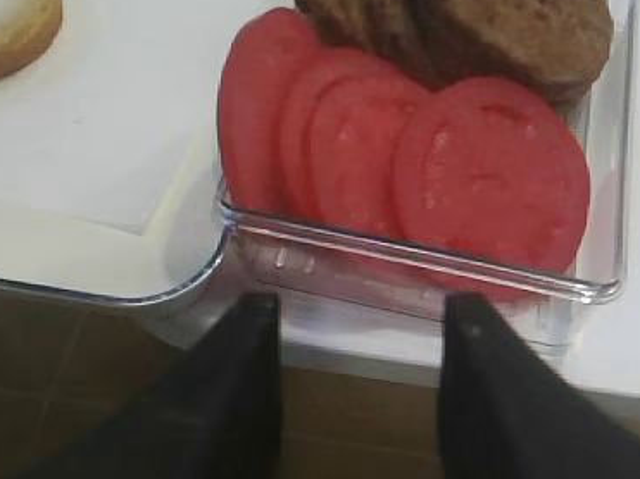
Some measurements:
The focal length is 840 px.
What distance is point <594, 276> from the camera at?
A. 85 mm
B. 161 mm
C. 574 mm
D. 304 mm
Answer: D.
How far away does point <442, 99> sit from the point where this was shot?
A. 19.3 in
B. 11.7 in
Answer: B.
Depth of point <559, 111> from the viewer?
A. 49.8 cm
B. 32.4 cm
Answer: B.
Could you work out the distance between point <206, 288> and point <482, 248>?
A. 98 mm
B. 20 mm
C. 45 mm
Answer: A.
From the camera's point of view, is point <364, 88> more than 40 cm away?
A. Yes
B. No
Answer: B.
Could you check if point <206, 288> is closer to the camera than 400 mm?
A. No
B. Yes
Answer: B.
